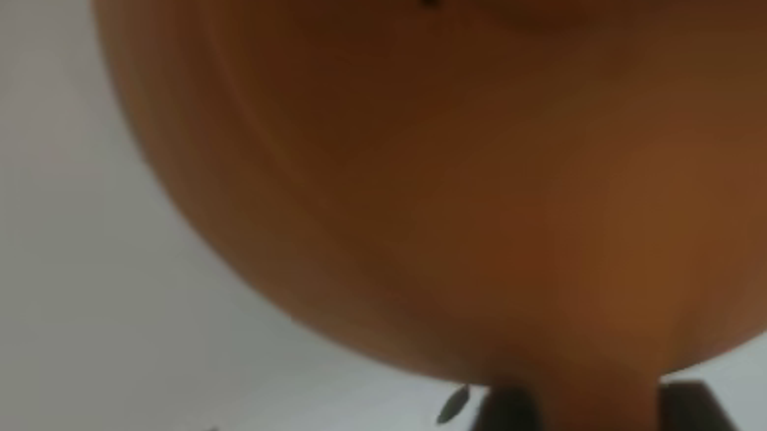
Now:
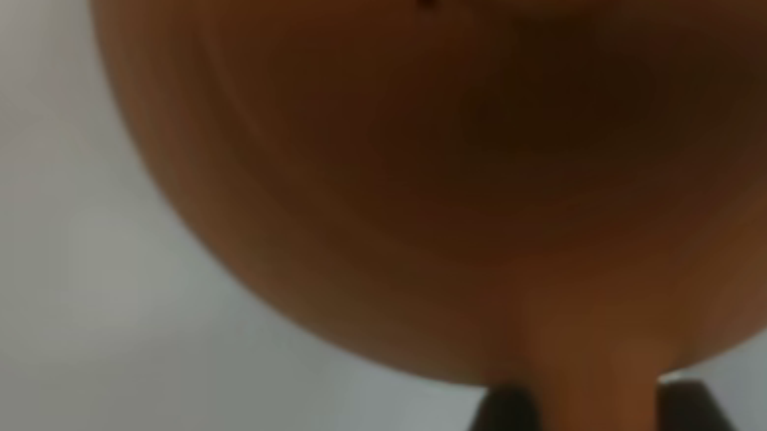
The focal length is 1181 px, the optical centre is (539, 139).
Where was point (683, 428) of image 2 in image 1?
on the gripper
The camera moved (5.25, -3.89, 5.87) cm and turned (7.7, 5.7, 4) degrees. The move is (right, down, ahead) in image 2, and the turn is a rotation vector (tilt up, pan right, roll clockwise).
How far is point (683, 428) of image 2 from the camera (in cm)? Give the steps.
Match in image 1: it moves with the camera, so can't triangulate
Depth by eye ≈ 10.3 cm
